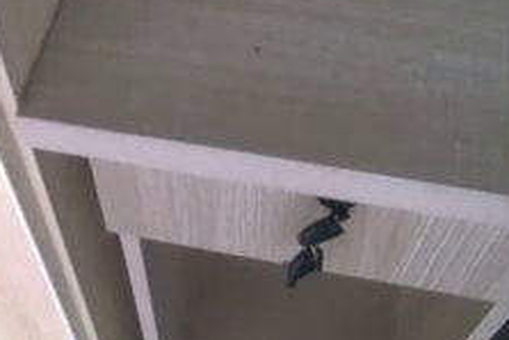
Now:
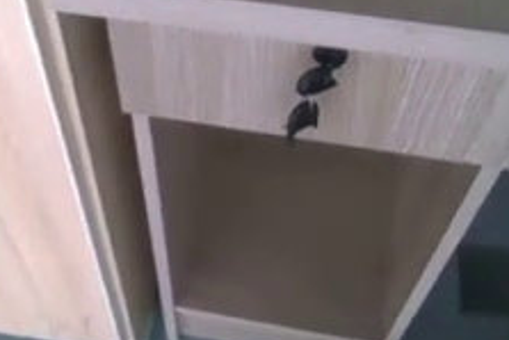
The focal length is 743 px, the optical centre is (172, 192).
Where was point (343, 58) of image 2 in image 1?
[350, 206]
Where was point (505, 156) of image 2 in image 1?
out of view
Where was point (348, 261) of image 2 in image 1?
[352, 339]
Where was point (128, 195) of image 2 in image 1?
[118, 291]
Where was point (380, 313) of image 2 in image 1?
out of view
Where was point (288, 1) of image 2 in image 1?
[290, 152]
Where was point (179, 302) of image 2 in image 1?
out of view
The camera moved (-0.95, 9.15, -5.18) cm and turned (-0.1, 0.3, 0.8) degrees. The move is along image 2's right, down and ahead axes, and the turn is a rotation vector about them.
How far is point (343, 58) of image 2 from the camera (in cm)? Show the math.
In image 1: (350, 206)
Lens distortion: small
Corrected for the turn = (350, 206) rotated by (0.1, -0.3, -0.8) degrees = (346, 202)
Shift in y = 202 - 58 = 144 px
Pixels from centre = 202 - 192 = 10 px
Depth = (focal length * move down - pixels from centre * move ahead) / shift = (743 * 9.15 - 10 * (-5.18)) / 144 = (6798.45 - (-51.8)) / 144 = 6850.25 / 144 = 47.6 cm
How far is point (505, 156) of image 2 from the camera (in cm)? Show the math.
In image 1: out of view, so can't triangulate
Estimated depth: about 53.7 cm
